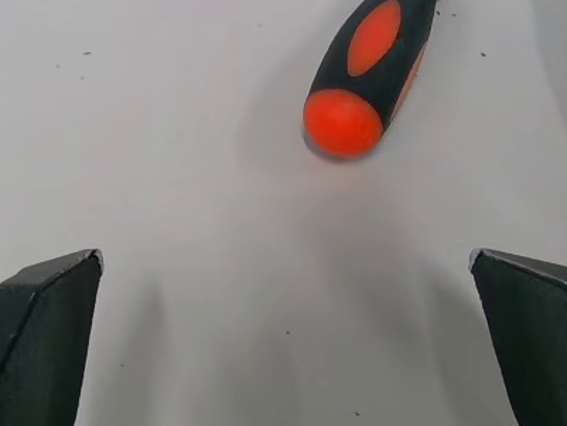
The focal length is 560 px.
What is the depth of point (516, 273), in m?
0.089
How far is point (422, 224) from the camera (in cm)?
13.9
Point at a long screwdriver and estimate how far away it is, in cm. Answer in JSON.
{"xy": [361, 84], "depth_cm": 14.3}
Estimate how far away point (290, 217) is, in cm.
14.5
